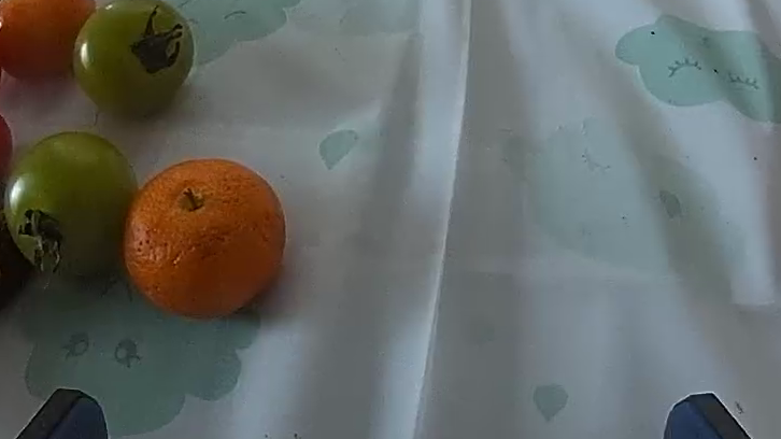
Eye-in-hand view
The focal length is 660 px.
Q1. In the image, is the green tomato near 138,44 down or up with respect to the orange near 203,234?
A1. Up.

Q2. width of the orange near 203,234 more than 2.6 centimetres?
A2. Yes.

